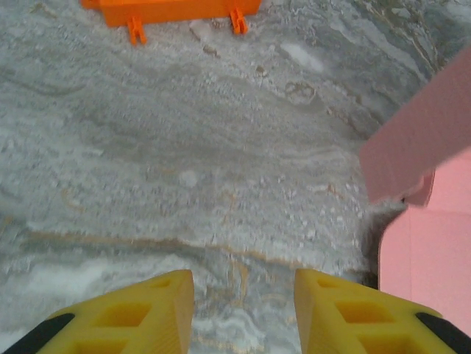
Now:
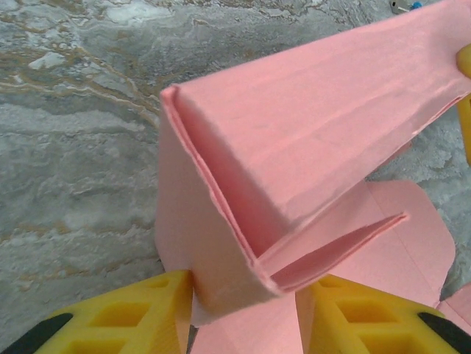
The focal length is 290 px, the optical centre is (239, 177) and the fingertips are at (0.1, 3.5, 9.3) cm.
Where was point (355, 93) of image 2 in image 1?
out of view
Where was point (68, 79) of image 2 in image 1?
[404, 28]
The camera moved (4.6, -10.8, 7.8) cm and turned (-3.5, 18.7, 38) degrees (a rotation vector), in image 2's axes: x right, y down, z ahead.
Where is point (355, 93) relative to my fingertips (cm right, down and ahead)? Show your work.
Same point in image 1: out of view, so can't triangulate
Estimated depth ≈ 7.9 cm
Right of the camera = (x − centre x) × depth / focal length = (355 − 239) × 7.9 / 290 = 3.2 cm
Down from the camera = (y − centre y) × depth / focal length = (93 − 177) × 7.9 / 290 = -2.3 cm
Offset = (right, down, depth) − fingertips = (3.2, -2.3, 7.9) − (0.1, 3.5, 9.3) = (3.1, -5.8, -1.4) cm
Would the fingertips close on that exact spot? no
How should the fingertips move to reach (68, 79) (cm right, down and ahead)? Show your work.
Same point in image 1: (404, 28)
Lens distortion: small
Without the rotation = (404, 28) rotated by (3.5, -18.7, -38) degrees = (182, -23)
Disparity in x = 182 − 68 = 114 px
Pixels from centre = 182 − 239 = -57 px
Depth = (focal length × move right − pixels from centre × move ahead) / disparity = (290 × 4.6 − (-57) × 7.8) / 114 = (1334 − (-444.6)) / 114 = 1778.6 / 114 = 15.6 cm
Right of the camera = (x − centre x) × depth / focal length = (68 − 239) × 15.6 / 290 = -9.2 cm
Down from the camera = (y − centre y) × depth / focal length = (79 − 177) × 15.6 / 290 = -5.3 cm
Offset = (right, down, depth) − fingertips = (-9.2, -5.3, 15.6) − (0.1, 3.5, 9.3) = (-9.3, -8.8, 6.3) cm
Would the fingertips close on that exact spot? no
